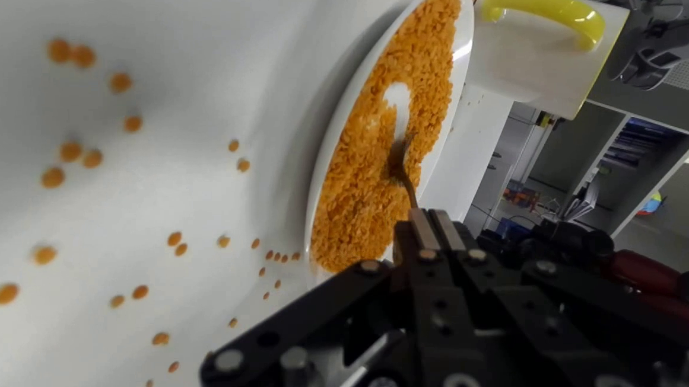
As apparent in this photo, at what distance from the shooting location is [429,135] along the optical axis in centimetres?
29.0

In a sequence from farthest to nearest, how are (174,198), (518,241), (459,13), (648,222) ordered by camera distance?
(648,222) → (518,241) → (459,13) → (174,198)

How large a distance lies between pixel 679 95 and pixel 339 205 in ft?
8.616

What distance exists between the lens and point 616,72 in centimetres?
120.2

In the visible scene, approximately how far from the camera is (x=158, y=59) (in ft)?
0.309

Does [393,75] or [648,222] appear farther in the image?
[648,222]

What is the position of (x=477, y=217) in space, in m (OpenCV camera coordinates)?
(0.864, 0.154, 2.634)

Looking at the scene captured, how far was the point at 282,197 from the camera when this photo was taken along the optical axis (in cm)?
17.0

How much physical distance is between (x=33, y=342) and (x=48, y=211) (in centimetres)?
3.5

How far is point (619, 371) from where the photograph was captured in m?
0.073

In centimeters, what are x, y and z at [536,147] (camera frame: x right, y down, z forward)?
(117.3, -27.9, 246.1)

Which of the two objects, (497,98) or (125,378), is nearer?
(125,378)

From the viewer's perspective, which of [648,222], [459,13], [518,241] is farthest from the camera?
[648,222]

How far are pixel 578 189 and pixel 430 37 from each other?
9.359 feet

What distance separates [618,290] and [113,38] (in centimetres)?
13.7

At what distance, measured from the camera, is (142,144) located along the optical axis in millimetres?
101

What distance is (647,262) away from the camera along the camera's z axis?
167.3 centimetres

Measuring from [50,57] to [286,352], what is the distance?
0.241 feet

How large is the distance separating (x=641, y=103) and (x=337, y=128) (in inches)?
98.41

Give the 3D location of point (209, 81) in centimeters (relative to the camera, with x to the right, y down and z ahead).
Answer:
(-3.7, -3.1, 11.0)

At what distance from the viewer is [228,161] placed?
0.132m

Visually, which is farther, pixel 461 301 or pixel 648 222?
pixel 648 222

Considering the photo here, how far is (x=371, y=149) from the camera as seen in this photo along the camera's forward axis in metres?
0.213
